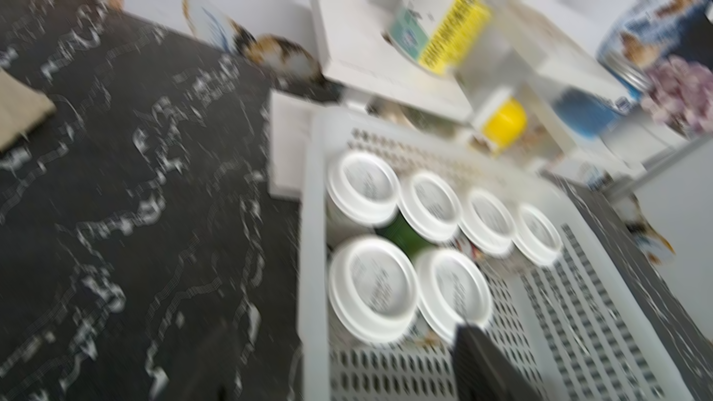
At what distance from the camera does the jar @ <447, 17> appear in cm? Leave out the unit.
30
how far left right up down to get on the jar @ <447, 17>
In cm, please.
9 to the right, 5 up
